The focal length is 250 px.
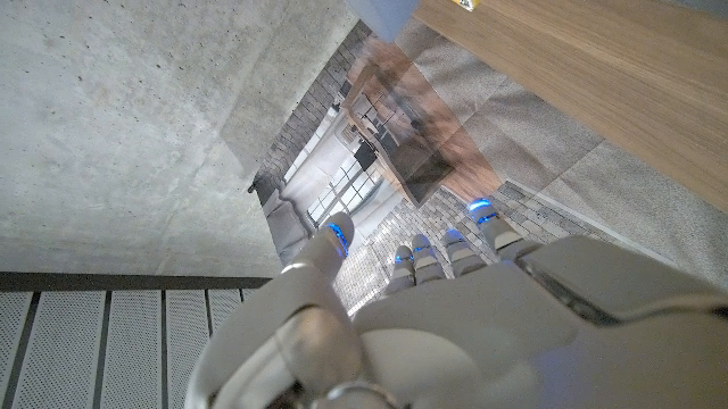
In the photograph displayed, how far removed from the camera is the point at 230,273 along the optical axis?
5.101 ft

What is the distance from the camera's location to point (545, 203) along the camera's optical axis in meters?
0.466

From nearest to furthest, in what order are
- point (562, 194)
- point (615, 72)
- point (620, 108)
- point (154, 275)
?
point (615, 72)
point (620, 108)
point (562, 194)
point (154, 275)

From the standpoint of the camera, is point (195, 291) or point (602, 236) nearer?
point (602, 236)

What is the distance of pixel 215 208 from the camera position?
1.171 meters

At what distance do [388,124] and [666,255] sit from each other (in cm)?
59.3

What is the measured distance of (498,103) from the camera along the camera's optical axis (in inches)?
21.40

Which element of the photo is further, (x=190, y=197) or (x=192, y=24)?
(x=190, y=197)

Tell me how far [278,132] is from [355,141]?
44.7cm

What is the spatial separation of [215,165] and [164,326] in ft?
2.524

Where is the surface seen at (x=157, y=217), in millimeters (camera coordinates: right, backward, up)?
(-876, -1065, -2)

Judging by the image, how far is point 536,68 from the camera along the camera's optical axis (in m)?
0.412

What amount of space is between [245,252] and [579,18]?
158.5cm

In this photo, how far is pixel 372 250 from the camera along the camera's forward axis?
69.6 cm

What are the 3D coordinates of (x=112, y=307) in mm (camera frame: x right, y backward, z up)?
(-1094, -1090, -359)

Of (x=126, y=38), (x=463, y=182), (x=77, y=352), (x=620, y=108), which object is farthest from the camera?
(x=77, y=352)

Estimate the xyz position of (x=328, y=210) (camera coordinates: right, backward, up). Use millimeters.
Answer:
(-121, -828, 19)

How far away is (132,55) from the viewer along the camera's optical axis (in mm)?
701

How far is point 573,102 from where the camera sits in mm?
400

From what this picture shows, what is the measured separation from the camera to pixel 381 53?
78.3 centimetres

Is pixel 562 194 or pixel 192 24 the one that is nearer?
pixel 562 194

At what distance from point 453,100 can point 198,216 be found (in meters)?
1.150

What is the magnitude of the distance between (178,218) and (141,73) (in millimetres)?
576
